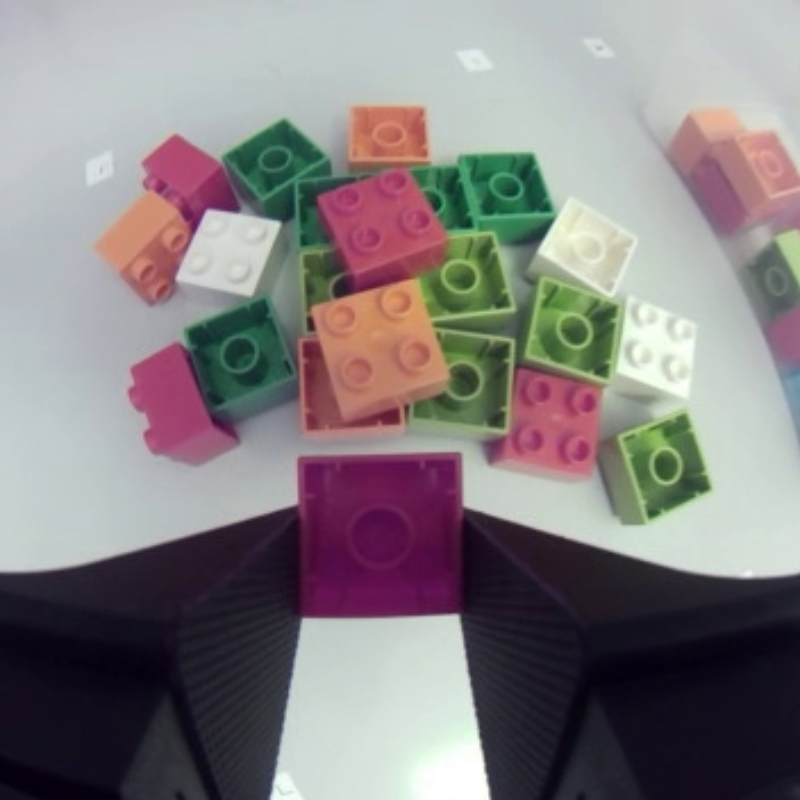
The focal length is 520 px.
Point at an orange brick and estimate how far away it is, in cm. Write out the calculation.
Pixel: (376, 332)
Edge pixels: (364, 293), (398, 406)
Apparent span = √((398 − 364)² + (406 − 293)²) = 118 px
Actual span ≈ 3.4 cm
Depth = focal length × actual span ÷ apparent span = 520 × 3.4 ÷ 118 = 15.0 cm
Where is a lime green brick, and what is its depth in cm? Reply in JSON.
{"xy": [653, 469], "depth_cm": 15.4}
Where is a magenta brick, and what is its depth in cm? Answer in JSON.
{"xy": [380, 510], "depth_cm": 9.3}
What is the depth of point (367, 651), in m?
0.158
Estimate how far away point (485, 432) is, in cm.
15.6
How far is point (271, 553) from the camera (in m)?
0.073
